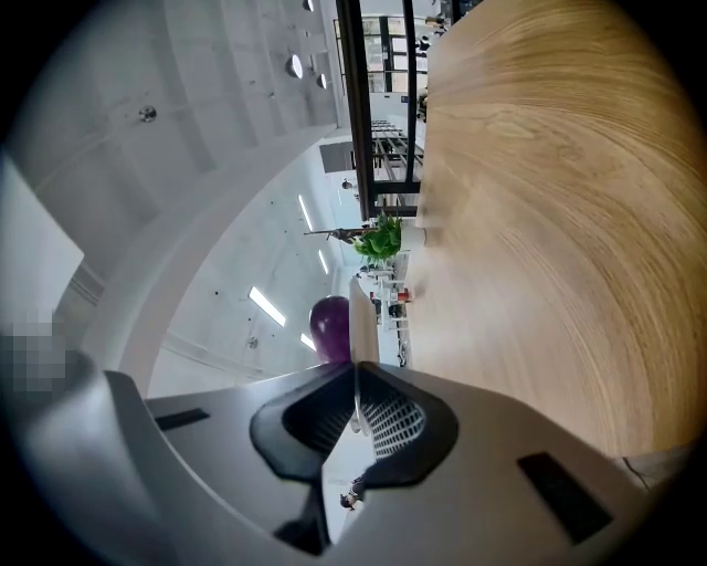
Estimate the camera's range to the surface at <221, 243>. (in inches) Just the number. 101.9
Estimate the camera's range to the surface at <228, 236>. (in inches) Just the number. 108.0
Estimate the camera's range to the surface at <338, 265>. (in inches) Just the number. 301.2
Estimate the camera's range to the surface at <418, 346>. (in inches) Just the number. 30.0
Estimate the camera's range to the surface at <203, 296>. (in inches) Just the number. 85.4
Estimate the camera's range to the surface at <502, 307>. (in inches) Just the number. 8.6
